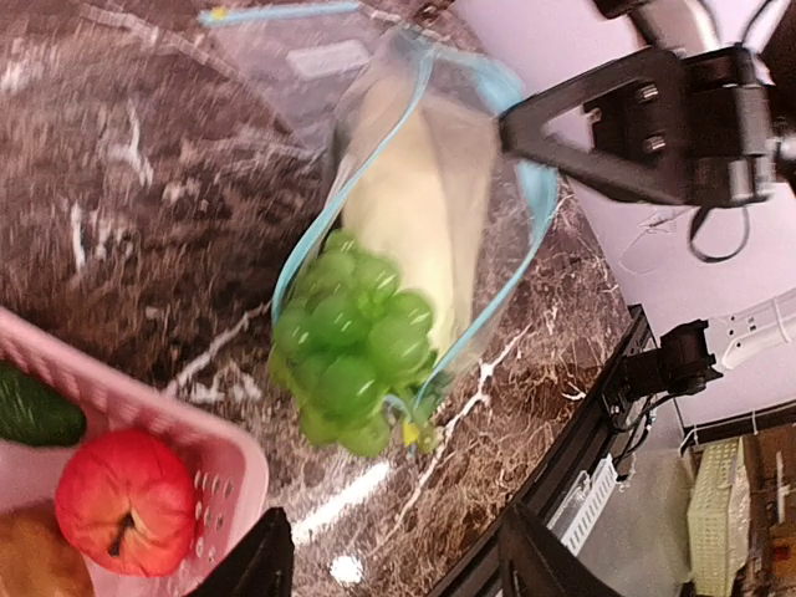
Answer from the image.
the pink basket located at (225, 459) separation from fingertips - 0.097 metres
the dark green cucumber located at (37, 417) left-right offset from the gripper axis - 0.155 metres to the left
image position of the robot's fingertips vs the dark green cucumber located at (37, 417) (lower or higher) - lower
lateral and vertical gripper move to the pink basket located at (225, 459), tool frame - 0.069 metres to the left, 0.038 metres down
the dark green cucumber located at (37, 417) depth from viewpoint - 0.137 metres
